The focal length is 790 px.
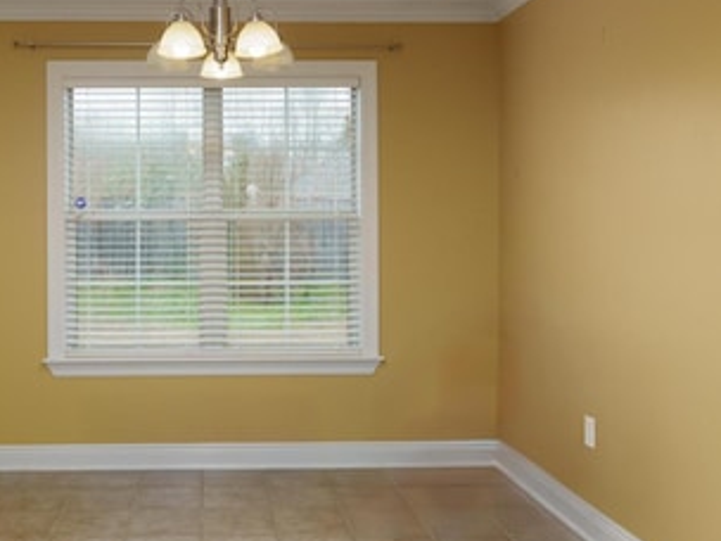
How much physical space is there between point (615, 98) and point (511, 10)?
1324 mm

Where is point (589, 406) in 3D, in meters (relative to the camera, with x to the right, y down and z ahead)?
(0.96, 0.59, 3.68)

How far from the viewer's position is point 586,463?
371 cm

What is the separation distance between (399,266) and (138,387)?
5.40 feet

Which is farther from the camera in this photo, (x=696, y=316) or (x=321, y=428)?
(x=321, y=428)

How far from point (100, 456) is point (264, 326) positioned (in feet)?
3.89

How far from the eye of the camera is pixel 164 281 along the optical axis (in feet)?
14.5

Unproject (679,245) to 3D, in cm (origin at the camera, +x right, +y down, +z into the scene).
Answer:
(109, -9, 302)

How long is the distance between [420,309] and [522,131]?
3.69 feet

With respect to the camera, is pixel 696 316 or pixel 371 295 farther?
pixel 371 295

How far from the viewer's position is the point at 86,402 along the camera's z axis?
4317 mm

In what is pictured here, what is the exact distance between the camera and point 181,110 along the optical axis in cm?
438

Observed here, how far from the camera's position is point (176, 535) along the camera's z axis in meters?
3.45

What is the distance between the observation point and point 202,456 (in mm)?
4450

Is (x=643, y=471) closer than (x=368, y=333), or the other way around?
(x=643, y=471)

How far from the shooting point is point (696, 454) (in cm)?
296

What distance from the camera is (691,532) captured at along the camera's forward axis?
2988mm

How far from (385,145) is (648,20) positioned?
1712 millimetres

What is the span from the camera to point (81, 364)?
4.27 metres

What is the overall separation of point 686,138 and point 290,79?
2212 millimetres

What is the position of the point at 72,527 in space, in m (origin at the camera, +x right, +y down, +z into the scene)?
(-1.31, 1.17, 3.46)
